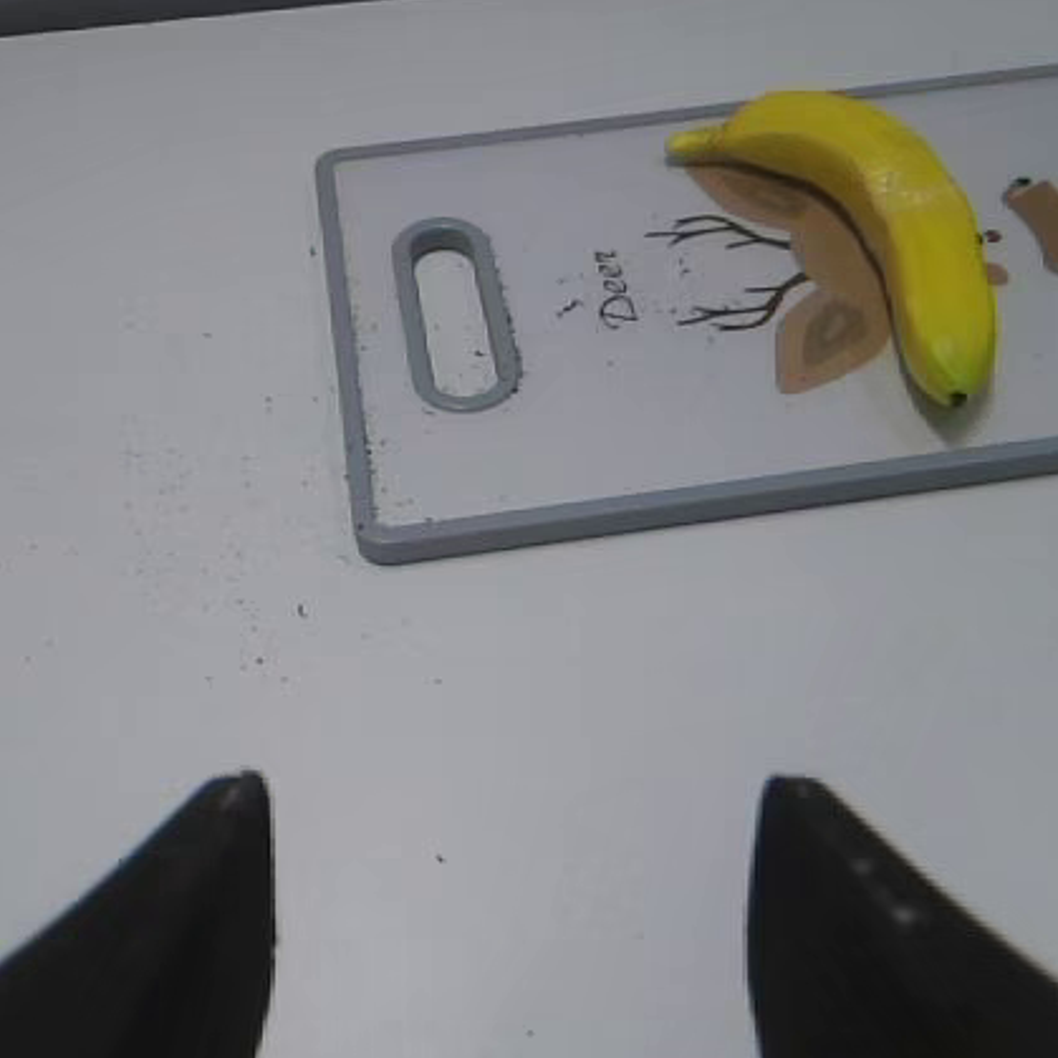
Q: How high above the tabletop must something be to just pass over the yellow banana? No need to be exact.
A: 4 cm.
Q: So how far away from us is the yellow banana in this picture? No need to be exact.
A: 45 cm.
